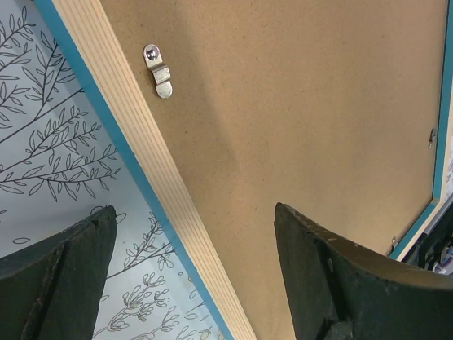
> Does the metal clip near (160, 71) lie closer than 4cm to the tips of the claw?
no
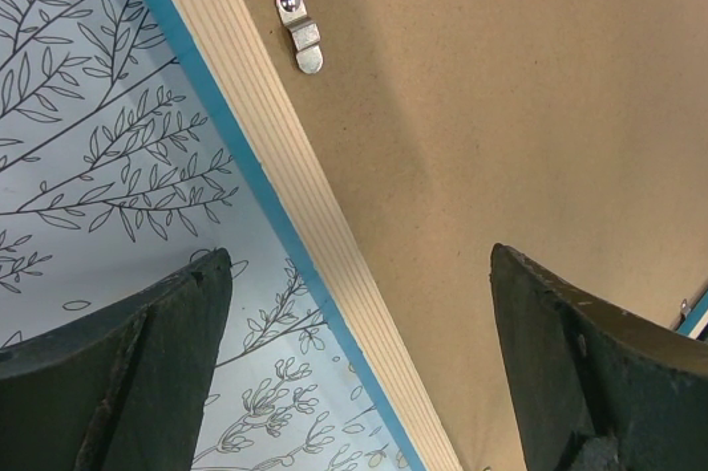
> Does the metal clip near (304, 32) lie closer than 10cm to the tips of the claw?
yes
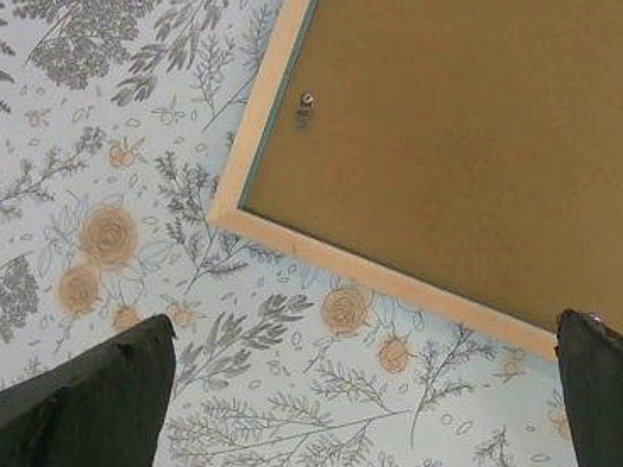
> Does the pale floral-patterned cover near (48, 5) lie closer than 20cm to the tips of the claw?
no
